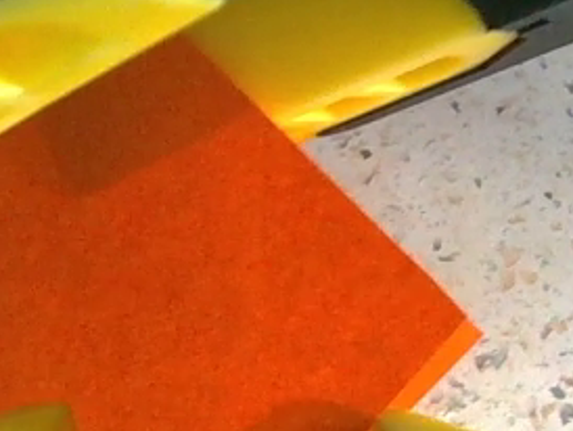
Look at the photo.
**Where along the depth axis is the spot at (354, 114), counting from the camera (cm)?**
10.0

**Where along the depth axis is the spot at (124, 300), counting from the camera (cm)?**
9.9

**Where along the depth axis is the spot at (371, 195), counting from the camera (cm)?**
15.8

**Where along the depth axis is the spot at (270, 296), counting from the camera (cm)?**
9.6

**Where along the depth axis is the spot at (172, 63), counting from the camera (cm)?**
9.8

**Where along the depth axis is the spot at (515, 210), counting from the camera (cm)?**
16.0

